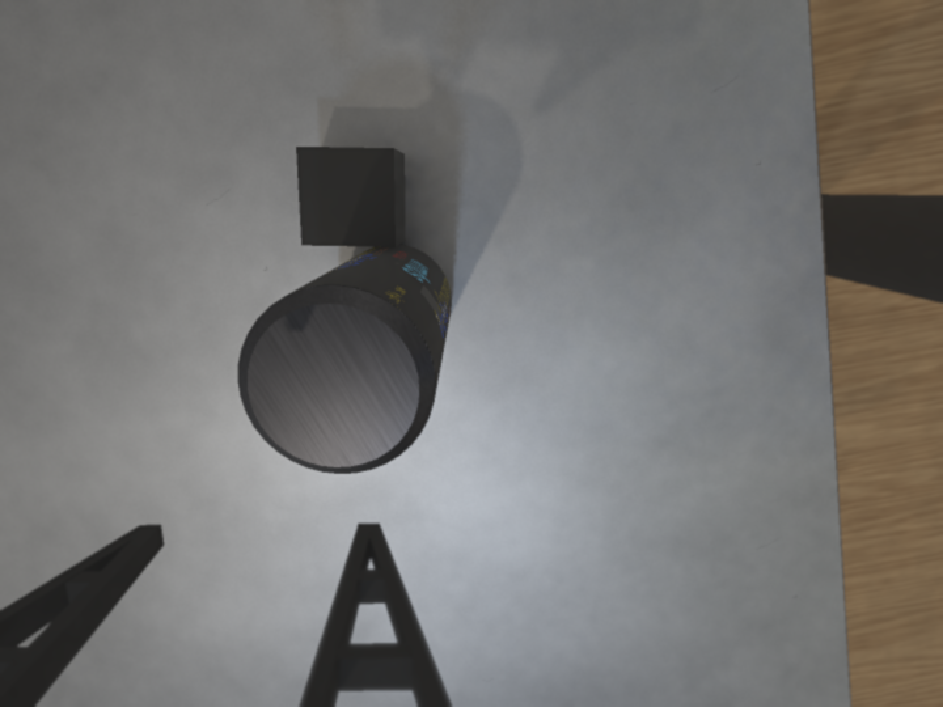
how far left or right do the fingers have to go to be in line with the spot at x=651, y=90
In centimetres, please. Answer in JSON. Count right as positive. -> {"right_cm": 11.9}
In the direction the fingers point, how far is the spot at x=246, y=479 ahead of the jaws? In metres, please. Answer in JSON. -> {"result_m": 0.189}
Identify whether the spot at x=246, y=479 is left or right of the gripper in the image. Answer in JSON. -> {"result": "left"}
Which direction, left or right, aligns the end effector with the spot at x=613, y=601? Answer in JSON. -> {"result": "right"}
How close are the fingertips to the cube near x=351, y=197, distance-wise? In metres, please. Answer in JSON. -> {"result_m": 0.161}
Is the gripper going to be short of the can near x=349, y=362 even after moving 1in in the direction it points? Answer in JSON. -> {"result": true}
